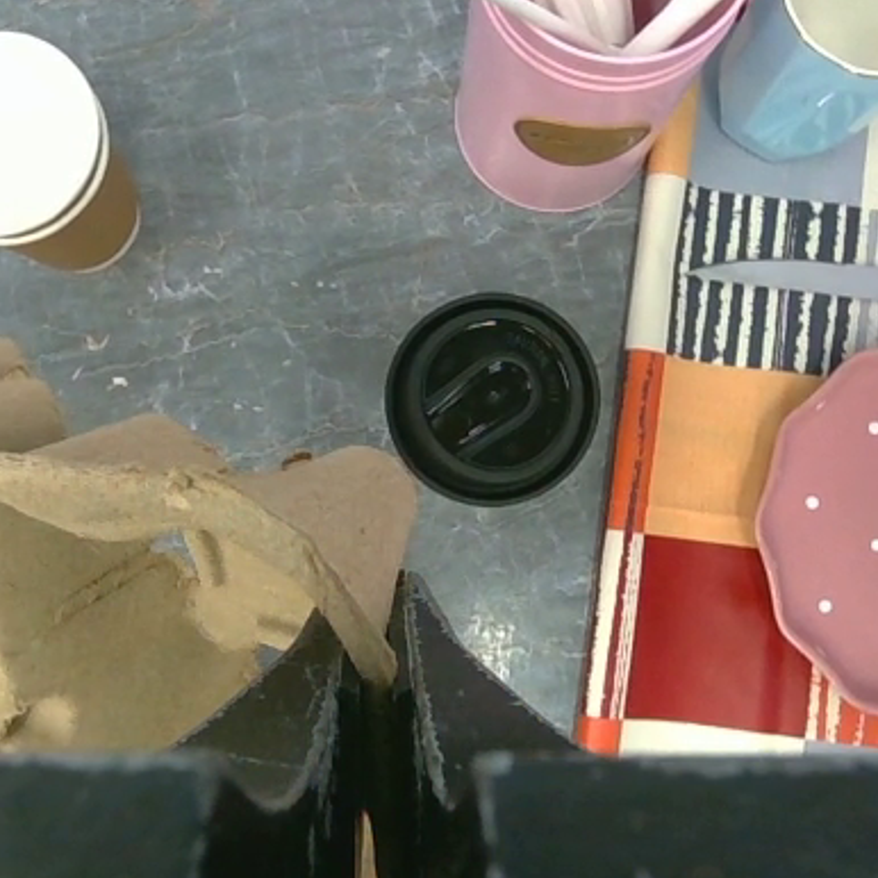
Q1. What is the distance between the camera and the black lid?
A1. 36.3 cm

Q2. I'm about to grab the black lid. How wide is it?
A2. 8.7 cm

